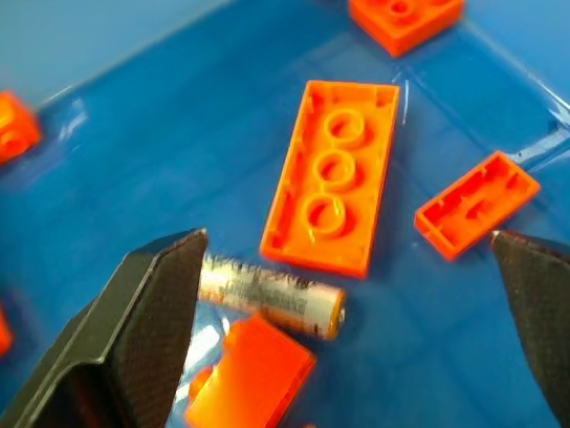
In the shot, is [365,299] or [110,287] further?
[365,299]

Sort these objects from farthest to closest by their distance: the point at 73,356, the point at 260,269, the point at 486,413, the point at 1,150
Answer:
1. the point at 1,150
2. the point at 260,269
3. the point at 486,413
4. the point at 73,356

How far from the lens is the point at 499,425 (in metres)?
0.10

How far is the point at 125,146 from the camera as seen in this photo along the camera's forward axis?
161mm

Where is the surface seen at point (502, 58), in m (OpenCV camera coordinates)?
(0.076, -0.055, 0.143)

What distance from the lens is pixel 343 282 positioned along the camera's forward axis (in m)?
0.12

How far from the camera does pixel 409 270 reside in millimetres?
119

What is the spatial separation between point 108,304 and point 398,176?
97 mm

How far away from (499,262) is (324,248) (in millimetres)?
47

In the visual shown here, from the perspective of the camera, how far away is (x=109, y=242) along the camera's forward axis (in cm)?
14.3

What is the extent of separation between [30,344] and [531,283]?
0.465 feet

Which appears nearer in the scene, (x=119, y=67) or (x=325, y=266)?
(x=325, y=266)

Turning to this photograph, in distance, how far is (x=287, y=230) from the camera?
12.7 centimetres

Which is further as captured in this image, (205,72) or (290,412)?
(205,72)

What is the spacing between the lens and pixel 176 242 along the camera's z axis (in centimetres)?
8.4

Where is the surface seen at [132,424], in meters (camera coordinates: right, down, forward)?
(-0.023, 0.032, 0.061)

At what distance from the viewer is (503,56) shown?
0.14 m

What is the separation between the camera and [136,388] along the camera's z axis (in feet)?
0.20

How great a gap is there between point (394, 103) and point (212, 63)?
80mm

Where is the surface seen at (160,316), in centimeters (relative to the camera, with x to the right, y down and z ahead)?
(-2.1, 1.8, 7.1)

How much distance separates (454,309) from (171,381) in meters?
0.08

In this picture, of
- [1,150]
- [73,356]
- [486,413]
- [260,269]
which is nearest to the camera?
[73,356]

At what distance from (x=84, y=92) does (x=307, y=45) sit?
0.10m
